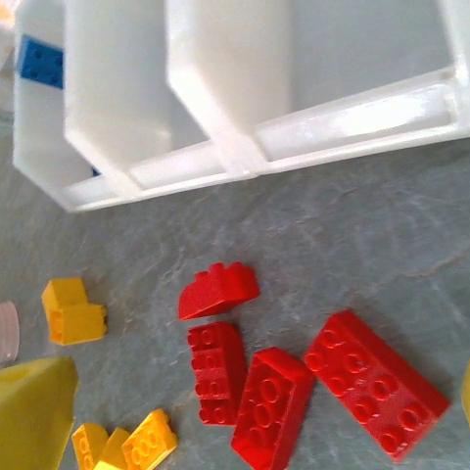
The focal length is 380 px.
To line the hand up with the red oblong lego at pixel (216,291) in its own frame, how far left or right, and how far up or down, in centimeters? 3.1 centimeters to the left and 5.8 centimeters down
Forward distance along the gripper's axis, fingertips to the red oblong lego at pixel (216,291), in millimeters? 120 millimeters
